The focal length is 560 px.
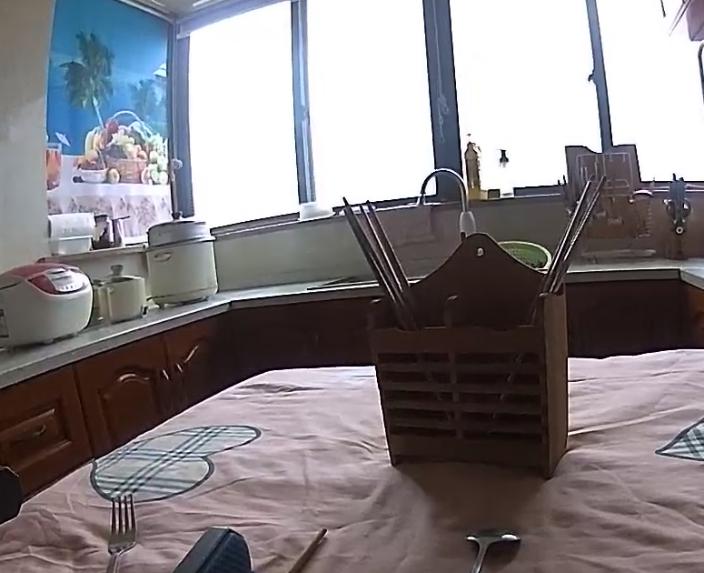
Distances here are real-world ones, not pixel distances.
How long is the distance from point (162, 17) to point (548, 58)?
1734 mm

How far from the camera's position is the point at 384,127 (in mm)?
2298

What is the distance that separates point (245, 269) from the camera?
2.407 m

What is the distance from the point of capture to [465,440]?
0.396m

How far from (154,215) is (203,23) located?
938 mm

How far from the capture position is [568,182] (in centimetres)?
184.8

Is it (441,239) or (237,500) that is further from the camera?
(441,239)

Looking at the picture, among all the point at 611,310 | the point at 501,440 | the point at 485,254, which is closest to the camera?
the point at 501,440

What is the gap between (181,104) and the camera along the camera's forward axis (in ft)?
8.115

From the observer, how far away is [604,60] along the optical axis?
1.994 meters

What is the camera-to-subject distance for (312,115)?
7.796 ft

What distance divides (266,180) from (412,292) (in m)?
2.107

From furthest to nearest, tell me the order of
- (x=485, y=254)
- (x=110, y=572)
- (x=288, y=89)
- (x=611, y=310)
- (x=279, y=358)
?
(x=288, y=89), (x=279, y=358), (x=611, y=310), (x=485, y=254), (x=110, y=572)

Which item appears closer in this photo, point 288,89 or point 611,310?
point 611,310

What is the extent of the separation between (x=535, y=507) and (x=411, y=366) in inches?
5.52

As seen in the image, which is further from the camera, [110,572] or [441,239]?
[441,239]

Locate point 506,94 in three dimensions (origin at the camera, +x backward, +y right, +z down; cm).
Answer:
(-213.6, 59.2, -80.1)

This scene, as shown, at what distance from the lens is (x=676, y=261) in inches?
61.73

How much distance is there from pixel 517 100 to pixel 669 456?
203.4cm

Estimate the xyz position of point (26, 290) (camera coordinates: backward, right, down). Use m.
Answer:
(-1.261, -0.843, -0.022)

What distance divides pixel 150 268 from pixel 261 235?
585mm

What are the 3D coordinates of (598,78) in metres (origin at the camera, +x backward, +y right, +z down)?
(-2.008, 0.944, -0.879)

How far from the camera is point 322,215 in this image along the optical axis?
228.7cm
